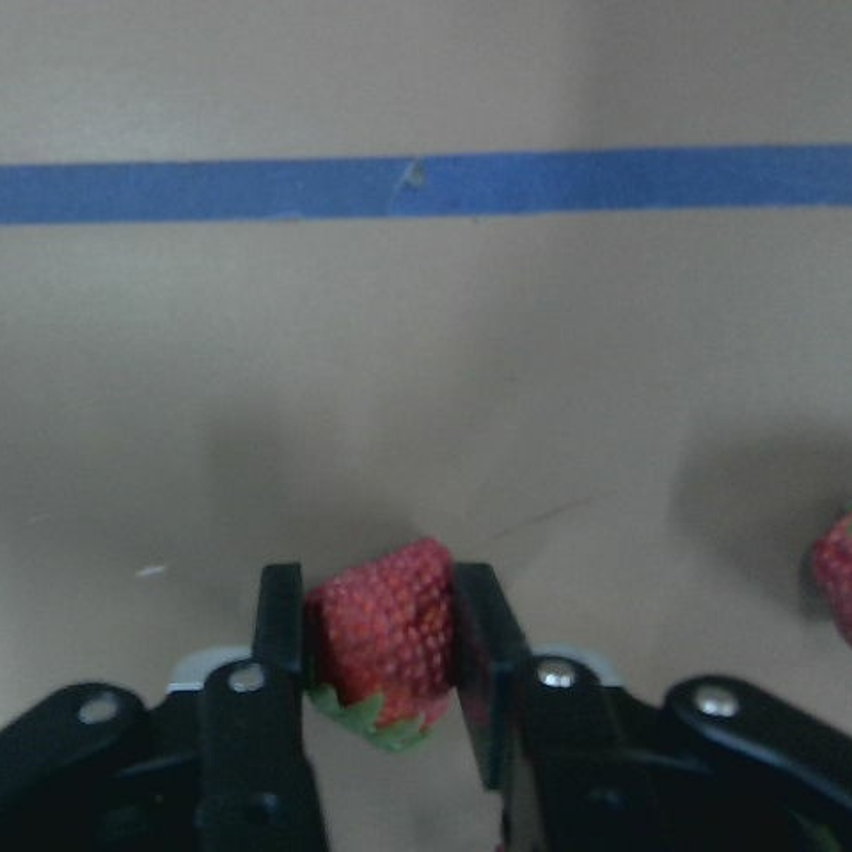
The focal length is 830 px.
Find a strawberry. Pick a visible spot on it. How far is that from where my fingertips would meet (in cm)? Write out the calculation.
Where the fingertips would meet: at (379, 624), depth ≈ 15.9 cm
Strawberry: at (378, 620), depth ≈ 14.3 cm
Forward = object depth - fingertip depth = 14.3 - 15.9 = -1.6 cm
Right of the fingertips ≈ -0.1 cm
Down from the fingertips ≈ -0.5 cm
Distance = √(forward² + right² + down²) = √((-1.6)² + (-0.1)² + (-0.5)²) = 1.7 cm
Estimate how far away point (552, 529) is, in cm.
15.9
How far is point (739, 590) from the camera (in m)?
0.163
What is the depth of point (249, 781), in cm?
8.7
